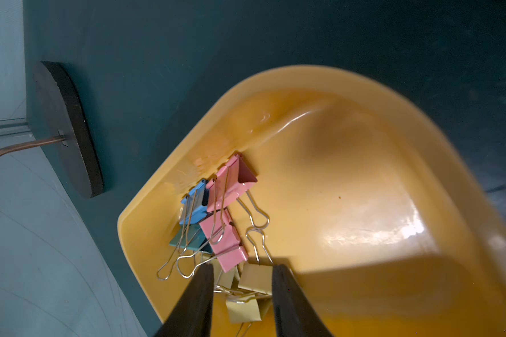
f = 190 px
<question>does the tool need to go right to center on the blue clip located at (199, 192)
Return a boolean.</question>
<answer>false</answer>
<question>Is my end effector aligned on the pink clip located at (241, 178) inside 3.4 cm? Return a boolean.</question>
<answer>true</answer>
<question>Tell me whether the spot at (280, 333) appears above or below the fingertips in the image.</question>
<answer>In the image, the spot at (280, 333) is below the fingertips.</answer>
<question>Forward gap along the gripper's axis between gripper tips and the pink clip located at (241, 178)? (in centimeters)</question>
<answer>Estimated 6.5 cm.</answer>
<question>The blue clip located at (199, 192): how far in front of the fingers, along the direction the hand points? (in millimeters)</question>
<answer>Estimated 88 mm.</answer>
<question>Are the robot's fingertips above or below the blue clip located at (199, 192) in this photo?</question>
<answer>The robot's fingertips appear below the blue clip located at (199, 192) in the photo.</answer>
